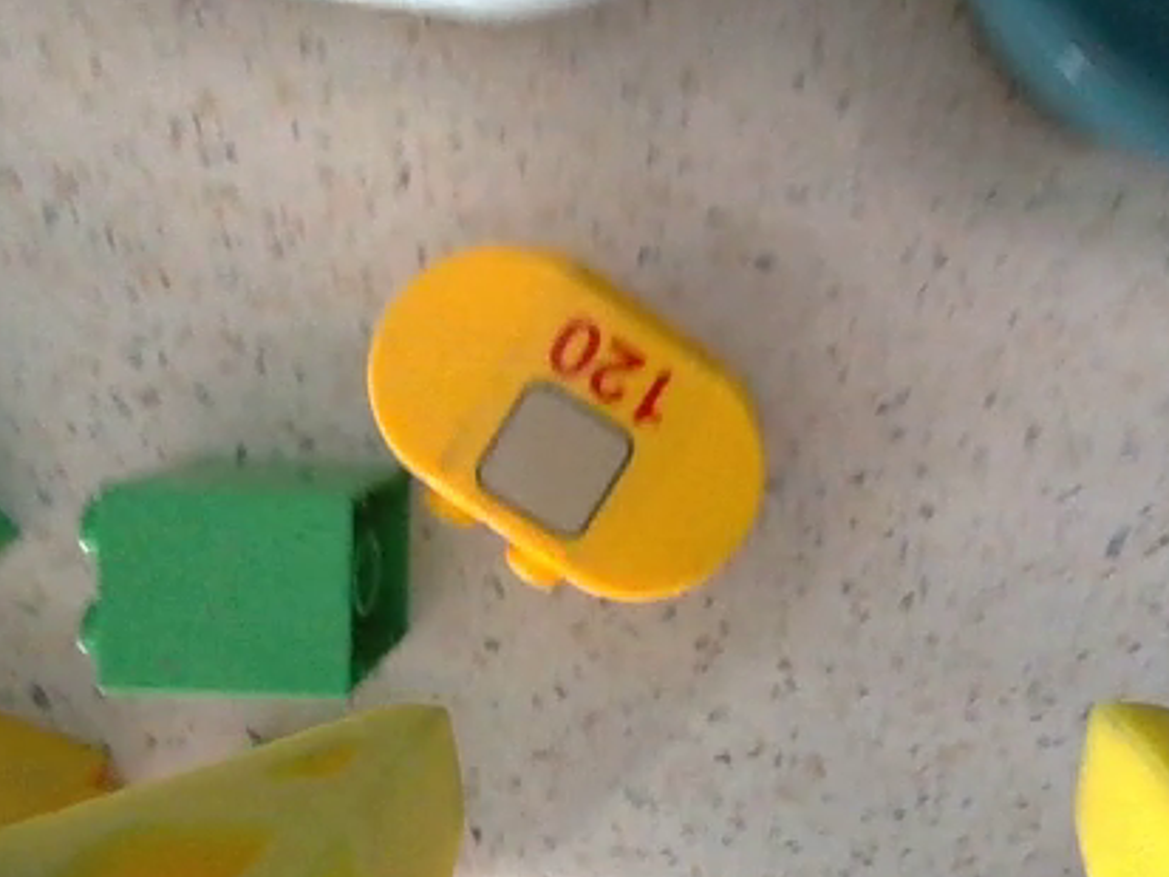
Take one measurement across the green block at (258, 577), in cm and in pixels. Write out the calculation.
Real size: about 4.9 cm
Endpoints: (95, 571), (409, 584)
Size in pixels = sqrt((409 - 95)^2 + (584 - 571)^2) = 314 px
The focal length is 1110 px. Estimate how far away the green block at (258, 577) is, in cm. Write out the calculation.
Distance = focal length * real size / size in pixels = 1110 * 4.9 / 314 = 17.3 cm
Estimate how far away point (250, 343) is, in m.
0.195
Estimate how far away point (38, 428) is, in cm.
19.5
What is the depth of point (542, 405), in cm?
16.4
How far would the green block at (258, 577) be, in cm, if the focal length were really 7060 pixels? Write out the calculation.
Distance = focal length * real size / size in pixels = 7060 * 4.9 / 314 = 110.2 cm
